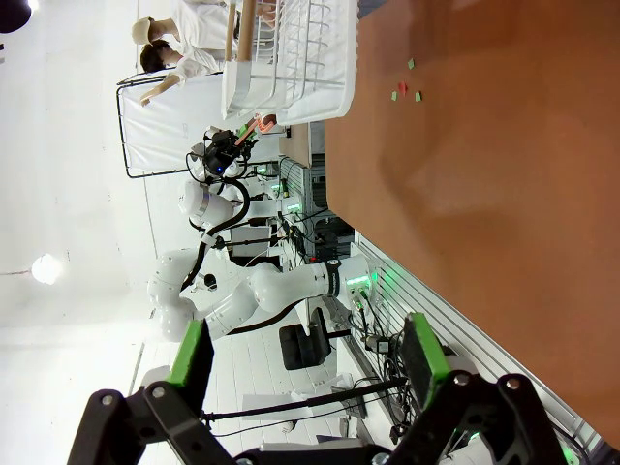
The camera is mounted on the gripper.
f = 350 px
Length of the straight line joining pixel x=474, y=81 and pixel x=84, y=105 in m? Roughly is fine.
4.0 m.
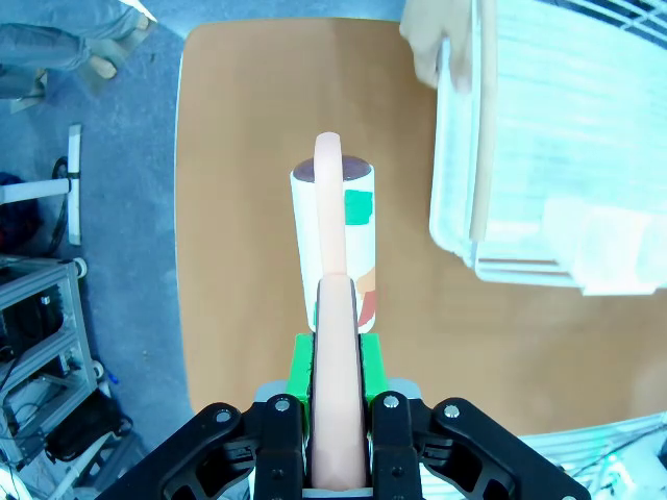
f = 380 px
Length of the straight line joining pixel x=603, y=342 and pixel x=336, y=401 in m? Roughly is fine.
0.6 m.
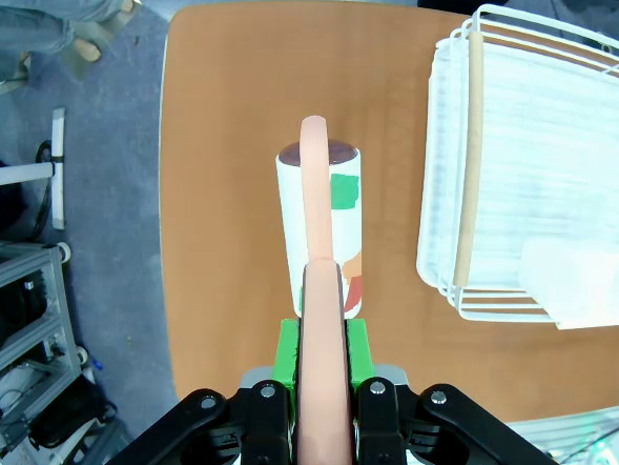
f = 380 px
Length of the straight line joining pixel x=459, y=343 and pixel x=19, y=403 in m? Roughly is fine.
1.6 m.
